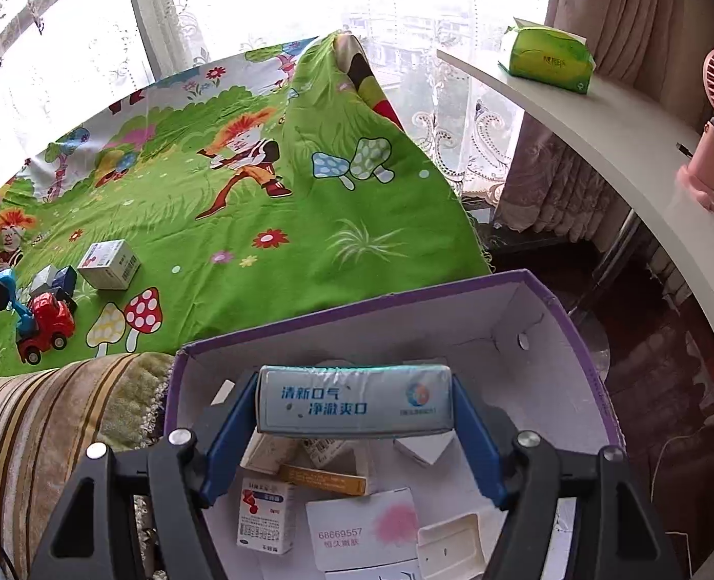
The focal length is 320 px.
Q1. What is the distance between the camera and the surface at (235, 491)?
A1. 220 mm

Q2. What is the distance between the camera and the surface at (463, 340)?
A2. 316 mm

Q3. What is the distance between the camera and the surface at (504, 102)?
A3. 704 mm

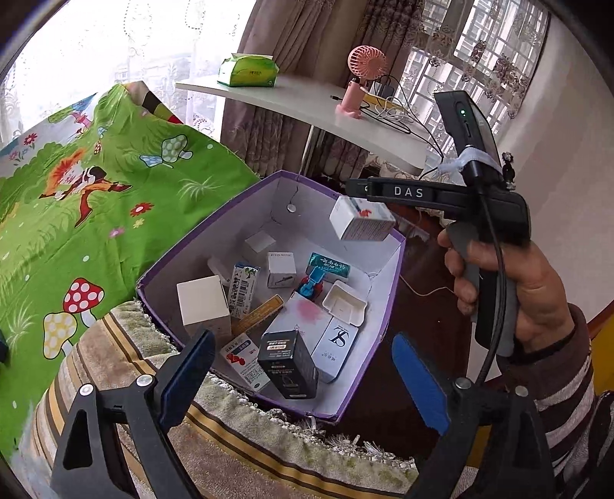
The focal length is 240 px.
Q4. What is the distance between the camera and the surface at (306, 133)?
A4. 1120 mm

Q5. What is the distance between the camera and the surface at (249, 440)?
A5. 105 mm

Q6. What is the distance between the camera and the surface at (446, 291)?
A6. 1163 mm

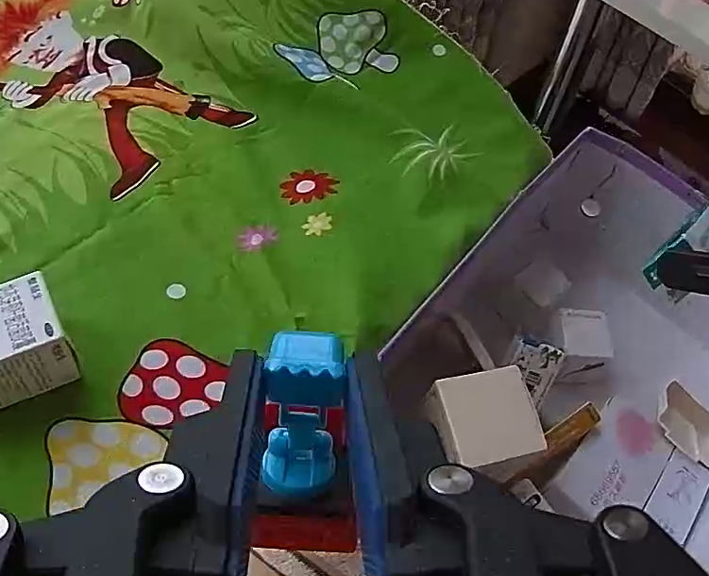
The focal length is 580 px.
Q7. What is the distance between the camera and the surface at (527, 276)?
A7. 422 mm

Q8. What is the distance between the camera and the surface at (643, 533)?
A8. 69 mm

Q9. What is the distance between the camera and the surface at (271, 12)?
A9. 409 mm

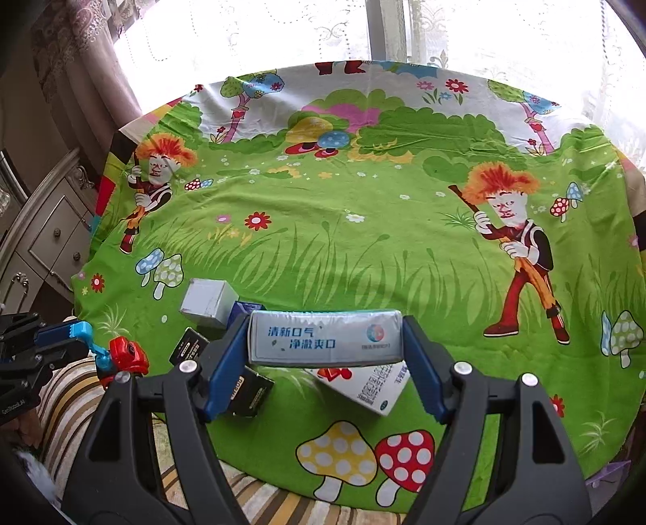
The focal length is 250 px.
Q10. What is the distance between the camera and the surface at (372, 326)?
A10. 106 mm

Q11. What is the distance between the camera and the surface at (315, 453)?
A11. 148 mm

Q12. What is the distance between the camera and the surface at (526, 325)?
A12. 178 mm

